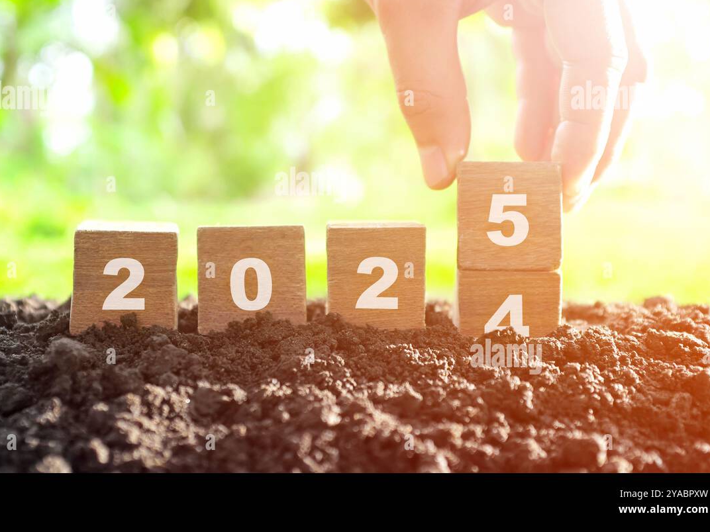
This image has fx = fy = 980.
> what is distance of the wooden block located at x=124, y=274 to the camera
Measure in cm. Leave out the unit.
27.9
> Tell me how far into the scene the spot at x=187, y=399 sits, measured from the camera. Measure in cm. Leave out the unit.
23.4
> How far away does the spot at x=84, y=260 sit from the point where this was shot? Measure in cm. Leave out the unit.
27.7
> If you measured straight from the wooden block located at x=124, y=274 to the spot at x=187, y=399 with a ruler, what would you get? Measure in cm. Leave out the unit.
5.8
> Judge whether the spot at x=442, y=40 lies more than 15 centimeters away from the camera.
Yes
> How far is the spot at x=207, y=306 from me, looking through this camera? Measure in cm. Leave out the unit.
28.4
> distance from the spot at x=442, y=40 to the spot at x=84, y=260? Measure in cm. Leave out the unit.
12.8
